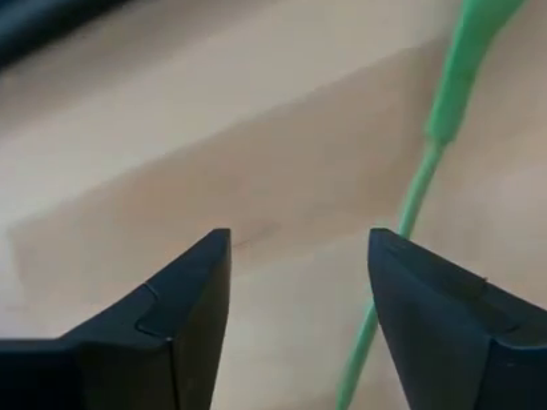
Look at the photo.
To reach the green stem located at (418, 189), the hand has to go right.
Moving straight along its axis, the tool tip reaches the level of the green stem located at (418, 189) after 2.4 cm.
